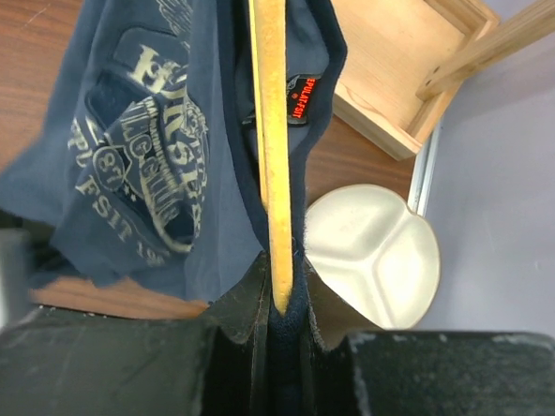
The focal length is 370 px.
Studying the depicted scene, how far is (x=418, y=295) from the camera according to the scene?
48.8cm

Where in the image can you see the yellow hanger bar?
[269, 122]

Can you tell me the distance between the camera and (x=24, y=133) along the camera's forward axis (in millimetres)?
448

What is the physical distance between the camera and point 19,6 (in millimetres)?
451

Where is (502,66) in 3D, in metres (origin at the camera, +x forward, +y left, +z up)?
(0.481, -0.301, 0.190)

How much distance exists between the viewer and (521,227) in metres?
0.396

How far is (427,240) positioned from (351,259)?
10.7 centimetres

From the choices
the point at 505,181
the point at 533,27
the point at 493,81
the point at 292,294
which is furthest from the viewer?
the point at 493,81

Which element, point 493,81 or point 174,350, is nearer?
point 174,350

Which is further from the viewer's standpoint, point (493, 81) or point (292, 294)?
point (493, 81)

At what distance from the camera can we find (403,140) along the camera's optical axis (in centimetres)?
47.2

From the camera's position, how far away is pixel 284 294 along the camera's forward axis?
9.9cm

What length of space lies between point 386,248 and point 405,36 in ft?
1.014

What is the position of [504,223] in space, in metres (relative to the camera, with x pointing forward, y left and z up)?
(0.420, -0.266, -0.018)

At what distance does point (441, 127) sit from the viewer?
58.0cm

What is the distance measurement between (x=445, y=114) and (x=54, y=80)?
0.555m

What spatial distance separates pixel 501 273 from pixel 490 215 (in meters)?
0.073

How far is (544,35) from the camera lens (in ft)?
1.072
